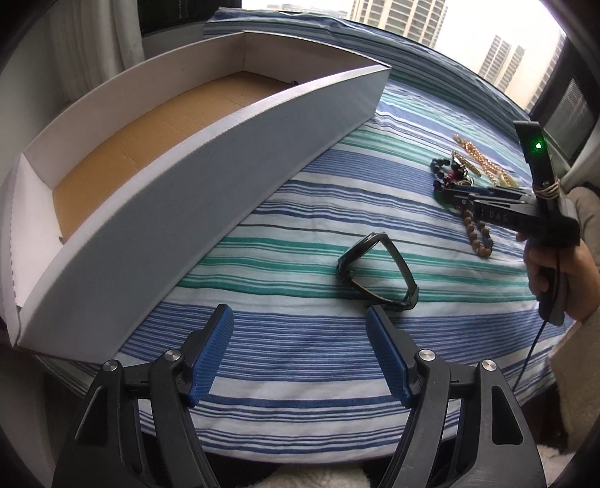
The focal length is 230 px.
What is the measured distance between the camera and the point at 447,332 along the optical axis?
17.8 cm

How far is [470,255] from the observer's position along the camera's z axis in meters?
0.225

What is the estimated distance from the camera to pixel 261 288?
0.591 ft

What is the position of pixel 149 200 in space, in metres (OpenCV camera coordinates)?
(-0.078, -0.025, 0.101)

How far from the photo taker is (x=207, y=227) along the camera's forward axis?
0.167 metres

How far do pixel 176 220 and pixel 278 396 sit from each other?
0.139m

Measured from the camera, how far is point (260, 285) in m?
0.181

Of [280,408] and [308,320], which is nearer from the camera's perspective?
[280,408]

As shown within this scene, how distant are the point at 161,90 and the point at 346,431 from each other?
51.9cm

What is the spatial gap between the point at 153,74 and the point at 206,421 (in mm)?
463

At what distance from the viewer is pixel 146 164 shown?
0.758ft

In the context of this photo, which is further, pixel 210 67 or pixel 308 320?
pixel 210 67

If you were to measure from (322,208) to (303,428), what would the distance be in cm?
19.5

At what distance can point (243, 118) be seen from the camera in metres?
0.125

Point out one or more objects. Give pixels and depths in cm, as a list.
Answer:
- black watch (375, 270): 20.0 cm
- long white box (188, 180): 11.9 cm
- striped bedspread (300, 357): 15.9 cm

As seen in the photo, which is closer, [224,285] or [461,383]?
[461,383]

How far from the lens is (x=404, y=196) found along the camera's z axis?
250 millimetres

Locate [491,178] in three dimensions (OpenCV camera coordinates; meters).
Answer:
(0.379, -0.138, 0.320)
